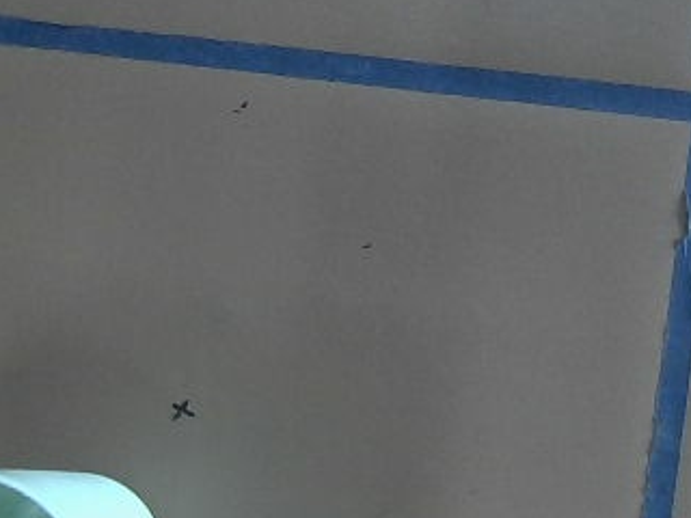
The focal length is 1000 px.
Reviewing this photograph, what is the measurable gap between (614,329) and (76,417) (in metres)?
0.188

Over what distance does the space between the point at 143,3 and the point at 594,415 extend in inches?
8.32

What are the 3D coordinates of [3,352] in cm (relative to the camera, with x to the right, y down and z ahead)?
(-11.9, 3.3, 36.1)

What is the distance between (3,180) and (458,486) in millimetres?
191

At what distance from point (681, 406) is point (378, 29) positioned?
165 millimetres

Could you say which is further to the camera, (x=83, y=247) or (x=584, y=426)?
(x=83, y=247)

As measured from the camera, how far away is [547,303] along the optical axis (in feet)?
1.094

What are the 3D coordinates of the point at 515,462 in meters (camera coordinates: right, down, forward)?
(0.057, 0.069, 0.330)

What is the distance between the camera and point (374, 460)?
1.107 ft

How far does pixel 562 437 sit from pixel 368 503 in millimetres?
70

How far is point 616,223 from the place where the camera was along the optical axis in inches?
13.09

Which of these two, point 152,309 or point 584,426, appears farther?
point 152,309

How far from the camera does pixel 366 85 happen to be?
0.350 m

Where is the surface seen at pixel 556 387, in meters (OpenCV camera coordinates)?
(0.071, 0.043, 0.330)

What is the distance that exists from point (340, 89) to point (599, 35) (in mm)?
90

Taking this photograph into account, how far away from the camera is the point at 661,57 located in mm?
336

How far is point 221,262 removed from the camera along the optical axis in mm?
352

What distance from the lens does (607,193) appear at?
0.334 m

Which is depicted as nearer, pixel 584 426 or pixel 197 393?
pixel 584 426

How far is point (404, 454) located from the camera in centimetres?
33.6

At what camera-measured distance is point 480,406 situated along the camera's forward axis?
33.4 centimetres
